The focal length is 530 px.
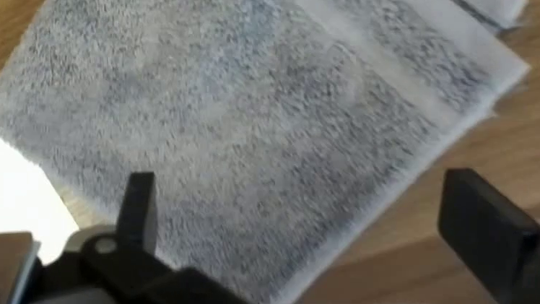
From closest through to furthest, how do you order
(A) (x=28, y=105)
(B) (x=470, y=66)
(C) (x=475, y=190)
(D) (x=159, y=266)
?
(D) (x=159, y=266), (C) (x=475, y=190), (B) (x=470, y=66), (A) (x=28, y=105)

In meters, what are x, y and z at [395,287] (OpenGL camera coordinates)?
(0.064, -0.070, -0.285)

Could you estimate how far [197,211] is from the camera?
27.2cm

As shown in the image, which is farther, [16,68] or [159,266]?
[16,68]

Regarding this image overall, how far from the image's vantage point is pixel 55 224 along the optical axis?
3.925ft

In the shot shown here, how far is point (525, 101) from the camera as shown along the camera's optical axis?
0.244 m

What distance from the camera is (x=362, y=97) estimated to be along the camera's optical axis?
24.3 centimetres

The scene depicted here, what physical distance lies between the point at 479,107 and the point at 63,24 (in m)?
0.197

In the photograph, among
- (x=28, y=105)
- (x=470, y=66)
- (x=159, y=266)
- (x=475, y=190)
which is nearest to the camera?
(x=159, y=266)

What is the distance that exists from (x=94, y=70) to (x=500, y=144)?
19.4 centimetres

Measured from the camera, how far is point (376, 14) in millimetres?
235

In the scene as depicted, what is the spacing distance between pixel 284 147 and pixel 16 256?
16.6 cm

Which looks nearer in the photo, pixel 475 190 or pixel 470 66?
pixel 475 190

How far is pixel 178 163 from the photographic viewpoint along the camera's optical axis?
26.5 centimetres

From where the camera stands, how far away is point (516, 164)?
25.5 centimetres

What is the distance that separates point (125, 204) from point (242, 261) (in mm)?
155

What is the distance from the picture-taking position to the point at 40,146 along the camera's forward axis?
0.273 meters

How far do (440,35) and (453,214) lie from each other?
100 mm

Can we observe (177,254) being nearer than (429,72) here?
No

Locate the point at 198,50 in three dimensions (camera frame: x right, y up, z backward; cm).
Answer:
(-3.4, 4.8, -24.6)

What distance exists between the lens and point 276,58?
0.241m

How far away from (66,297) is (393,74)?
18.0 centimetres

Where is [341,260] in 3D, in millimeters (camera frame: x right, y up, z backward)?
(36, -56, -282)
